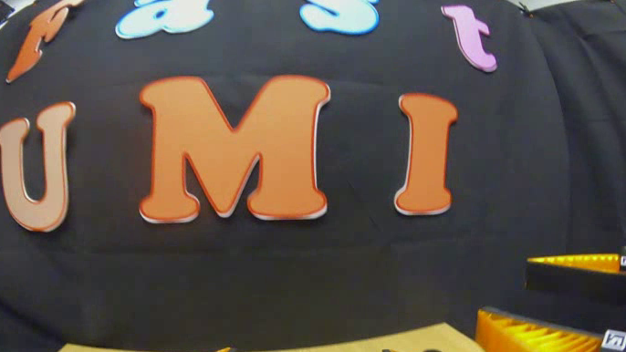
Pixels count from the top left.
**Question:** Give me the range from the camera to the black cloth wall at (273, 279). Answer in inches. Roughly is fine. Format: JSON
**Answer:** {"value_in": 23}

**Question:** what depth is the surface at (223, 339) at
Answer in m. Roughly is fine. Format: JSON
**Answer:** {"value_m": 0.57}

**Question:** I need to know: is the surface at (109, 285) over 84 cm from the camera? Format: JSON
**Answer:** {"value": false}

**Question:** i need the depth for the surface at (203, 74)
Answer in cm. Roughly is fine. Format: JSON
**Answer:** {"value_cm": 54}

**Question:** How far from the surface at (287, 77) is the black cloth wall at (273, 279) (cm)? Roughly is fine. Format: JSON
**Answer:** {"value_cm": 48}

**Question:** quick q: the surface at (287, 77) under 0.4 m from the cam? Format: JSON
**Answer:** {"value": false}

